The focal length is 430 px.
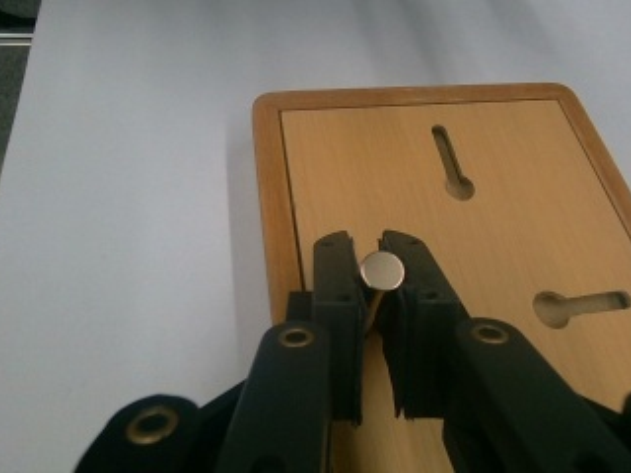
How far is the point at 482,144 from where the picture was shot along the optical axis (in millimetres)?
143

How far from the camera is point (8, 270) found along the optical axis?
13.0 cm

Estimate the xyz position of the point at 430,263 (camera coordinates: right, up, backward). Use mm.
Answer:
(24, -6, -89)

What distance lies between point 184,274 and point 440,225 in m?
0.08

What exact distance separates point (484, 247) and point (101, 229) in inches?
4.69

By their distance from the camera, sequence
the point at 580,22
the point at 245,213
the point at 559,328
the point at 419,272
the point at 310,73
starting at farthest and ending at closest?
the point at 580,22
the point at 310,73
the point at 245,213
the point at 559,328
the point at 419,272

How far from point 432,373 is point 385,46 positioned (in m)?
0.15

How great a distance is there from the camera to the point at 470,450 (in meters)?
0.07

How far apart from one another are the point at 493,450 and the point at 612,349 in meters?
0.08

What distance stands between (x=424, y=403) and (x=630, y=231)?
9.9cm

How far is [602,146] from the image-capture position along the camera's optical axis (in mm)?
145

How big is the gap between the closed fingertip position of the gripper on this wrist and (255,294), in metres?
0.04

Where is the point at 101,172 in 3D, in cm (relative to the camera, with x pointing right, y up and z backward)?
(-7.3, 2.2, -14.8)

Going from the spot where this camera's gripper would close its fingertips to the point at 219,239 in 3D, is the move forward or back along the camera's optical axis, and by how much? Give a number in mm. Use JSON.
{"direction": "forward", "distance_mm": 27}

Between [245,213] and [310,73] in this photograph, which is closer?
[245,213]

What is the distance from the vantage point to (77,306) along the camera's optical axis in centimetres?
12.7

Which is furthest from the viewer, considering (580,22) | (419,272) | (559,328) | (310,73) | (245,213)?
(580,22)

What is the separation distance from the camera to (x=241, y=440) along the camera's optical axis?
5.1 cm

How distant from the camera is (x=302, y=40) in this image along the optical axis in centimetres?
18.3

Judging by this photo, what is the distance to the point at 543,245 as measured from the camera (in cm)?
12.7

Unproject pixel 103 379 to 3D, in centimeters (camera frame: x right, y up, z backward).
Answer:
(-5.8, -3.9, -11.8)

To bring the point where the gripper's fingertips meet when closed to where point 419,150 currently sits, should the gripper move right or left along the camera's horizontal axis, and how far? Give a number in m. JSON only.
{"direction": "right", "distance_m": 0.022}

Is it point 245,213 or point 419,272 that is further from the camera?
point 245,213

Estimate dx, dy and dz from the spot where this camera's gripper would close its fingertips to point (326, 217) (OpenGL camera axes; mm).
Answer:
(-9, 14, -7)

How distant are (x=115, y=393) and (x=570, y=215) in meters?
0.14

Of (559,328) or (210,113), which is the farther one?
(210,113)

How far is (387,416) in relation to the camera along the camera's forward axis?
0.09 m
